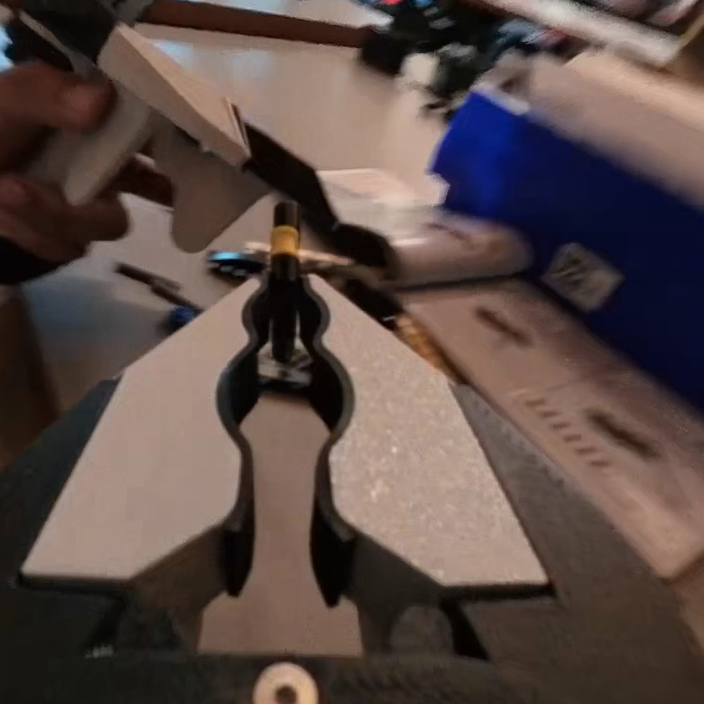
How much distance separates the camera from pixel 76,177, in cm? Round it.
about 17 cm

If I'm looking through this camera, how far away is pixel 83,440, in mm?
about 79 mm

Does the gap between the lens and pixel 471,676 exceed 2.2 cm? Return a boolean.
true

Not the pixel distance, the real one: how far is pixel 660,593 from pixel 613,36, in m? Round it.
about 2.49 m

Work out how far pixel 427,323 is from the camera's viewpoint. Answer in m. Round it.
about 0.32 m

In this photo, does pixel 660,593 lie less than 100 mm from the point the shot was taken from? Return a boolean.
true

